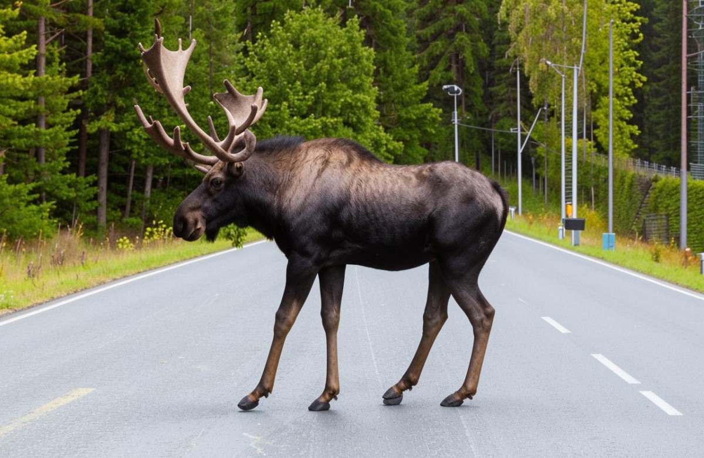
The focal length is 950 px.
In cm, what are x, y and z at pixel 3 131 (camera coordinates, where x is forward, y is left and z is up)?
(2784, 1020, 284)

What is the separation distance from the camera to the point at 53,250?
23.7 m

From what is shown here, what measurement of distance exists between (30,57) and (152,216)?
1981cm

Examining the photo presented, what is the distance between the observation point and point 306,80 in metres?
42.8

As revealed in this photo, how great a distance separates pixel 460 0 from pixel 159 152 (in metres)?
44.7

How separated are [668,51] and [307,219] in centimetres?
7715

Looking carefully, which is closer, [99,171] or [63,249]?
[63,249]

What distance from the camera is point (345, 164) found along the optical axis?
6992 millimetres

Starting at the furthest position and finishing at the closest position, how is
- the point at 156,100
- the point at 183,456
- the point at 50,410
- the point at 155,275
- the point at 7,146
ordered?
1. the point at 156,100
2. the point at 7,146
3. the point at 155,275
4. the point at 50,410
5. the point at 183,456

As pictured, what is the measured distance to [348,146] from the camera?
23.4ft

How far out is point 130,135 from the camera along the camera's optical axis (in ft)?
123

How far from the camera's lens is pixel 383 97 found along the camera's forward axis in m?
65.9

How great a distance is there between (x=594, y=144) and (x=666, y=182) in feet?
123

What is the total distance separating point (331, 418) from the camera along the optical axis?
21.6 ft

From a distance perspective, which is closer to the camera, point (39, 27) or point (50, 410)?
point (50, 410)

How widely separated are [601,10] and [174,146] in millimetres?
63153

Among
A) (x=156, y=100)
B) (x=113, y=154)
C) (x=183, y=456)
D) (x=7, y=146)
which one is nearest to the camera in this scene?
(x=183, y=456)

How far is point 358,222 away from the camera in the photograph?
6.80 m

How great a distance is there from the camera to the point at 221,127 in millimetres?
35750

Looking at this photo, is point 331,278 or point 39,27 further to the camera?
point 39,27

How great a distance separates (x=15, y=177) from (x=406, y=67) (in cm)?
4011

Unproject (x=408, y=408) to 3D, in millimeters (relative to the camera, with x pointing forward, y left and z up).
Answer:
(6926, -413, -1310)

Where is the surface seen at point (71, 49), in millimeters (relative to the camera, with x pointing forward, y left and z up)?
(41406, 12231, 7809)
